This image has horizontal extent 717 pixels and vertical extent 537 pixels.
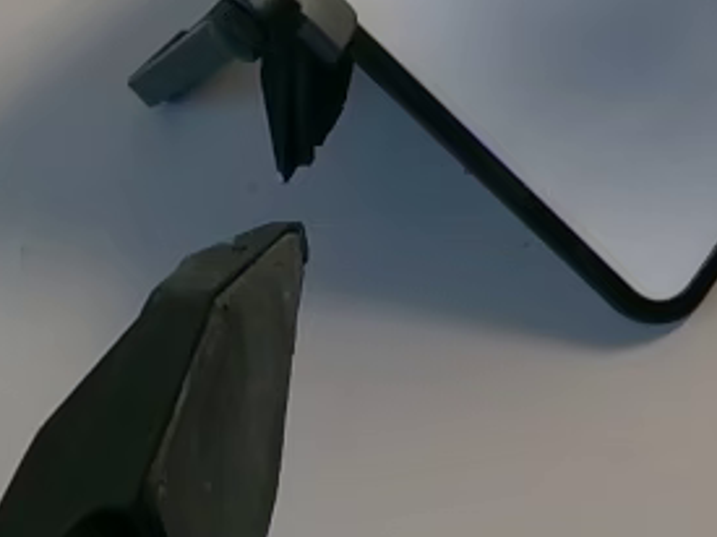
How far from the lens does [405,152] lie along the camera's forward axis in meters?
0.122

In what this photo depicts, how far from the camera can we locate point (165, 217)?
0.126 m

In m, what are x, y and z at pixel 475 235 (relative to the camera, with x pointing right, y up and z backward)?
(0.013, 0.004, -0.113)

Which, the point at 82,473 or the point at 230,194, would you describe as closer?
the point at 82,473

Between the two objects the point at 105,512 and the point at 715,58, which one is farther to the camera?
the point at 715,58

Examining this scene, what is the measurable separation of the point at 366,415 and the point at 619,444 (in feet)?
0.084

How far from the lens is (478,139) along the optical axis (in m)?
0.093

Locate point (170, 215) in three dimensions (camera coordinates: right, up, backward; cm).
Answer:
(-2.2, 0.6, -12.6)

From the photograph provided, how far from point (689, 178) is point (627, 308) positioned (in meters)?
0.015

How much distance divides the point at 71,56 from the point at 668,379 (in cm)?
9.3

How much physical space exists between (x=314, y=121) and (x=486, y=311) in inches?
1.05

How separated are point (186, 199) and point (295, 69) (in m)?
0.036

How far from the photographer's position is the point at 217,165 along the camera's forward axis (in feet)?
0.421

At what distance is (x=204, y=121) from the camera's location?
13.2 cm

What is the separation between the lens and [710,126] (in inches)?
3.99

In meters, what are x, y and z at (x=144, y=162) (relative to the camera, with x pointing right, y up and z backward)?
(-0.026, 0.013, -0.132)

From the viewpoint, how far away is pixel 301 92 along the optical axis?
0.097 metres

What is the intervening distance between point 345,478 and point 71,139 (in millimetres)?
61

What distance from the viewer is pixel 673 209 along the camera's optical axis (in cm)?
9.9

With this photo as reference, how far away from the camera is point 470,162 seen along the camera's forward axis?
93 mm

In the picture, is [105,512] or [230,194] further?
[230,194]
